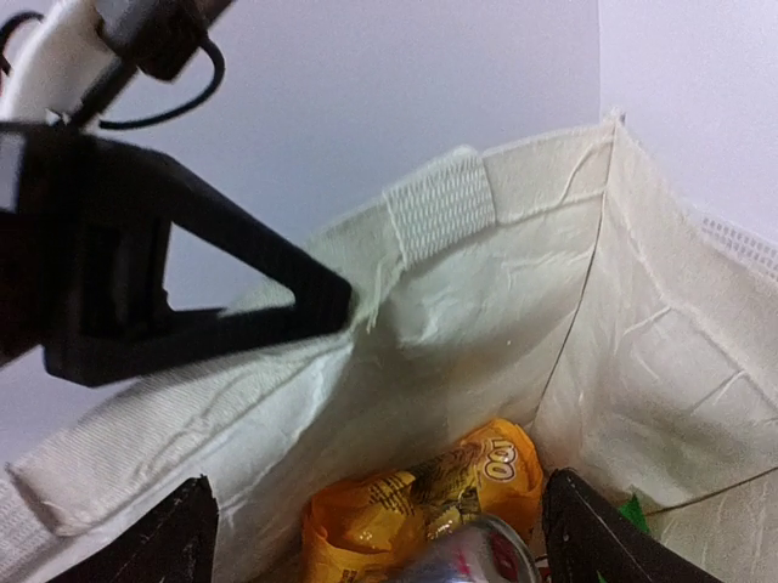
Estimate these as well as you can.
How far do the fingertips need to slide left or right to match up with the orange snack packet?
=> Roughly 5 millimetres to the left.
How far ahead of the fingertips is the orange snack packet, measured along the gripper's pointing direction?
=> Something like 51 millimetres.
Homework: in the wrist camera image, how far above or below the gripper axis is the orange snack packet?
=> Just 94 millimetres down.
